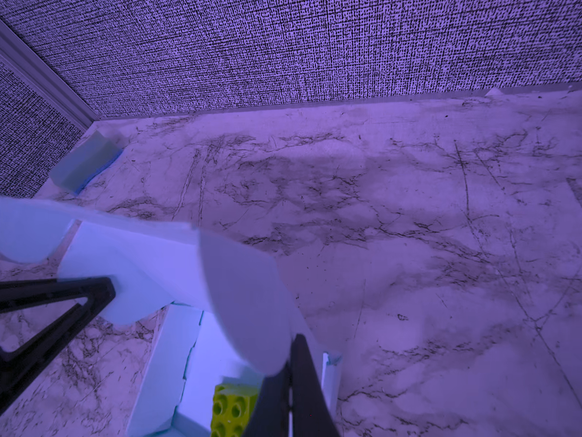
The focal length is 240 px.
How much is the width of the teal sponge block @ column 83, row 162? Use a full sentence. A grasp on the teal sponge block @ column 83, row 162 requires a jaw opening of about 6.2 centimeters.
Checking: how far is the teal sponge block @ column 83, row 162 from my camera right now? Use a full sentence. The depth at the teal sponge block @ column 83, row 162 is 43.0 centimeters.
